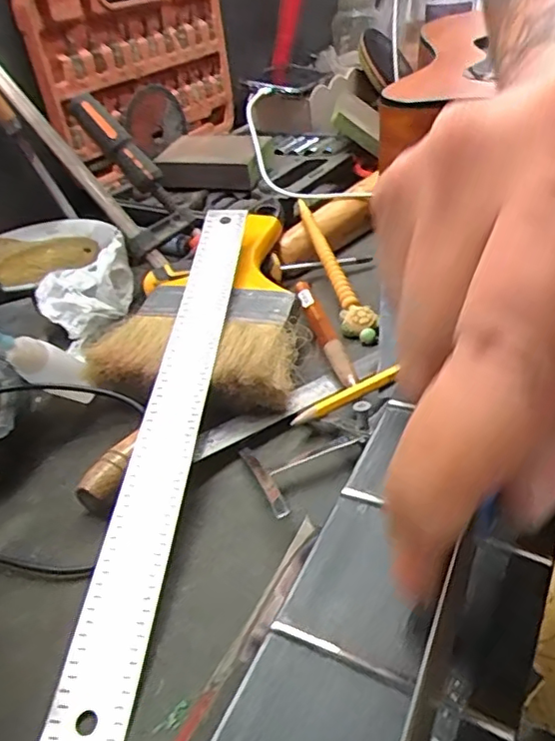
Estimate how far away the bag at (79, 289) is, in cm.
42.0
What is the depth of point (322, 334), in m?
0.372
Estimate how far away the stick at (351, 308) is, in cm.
42.8
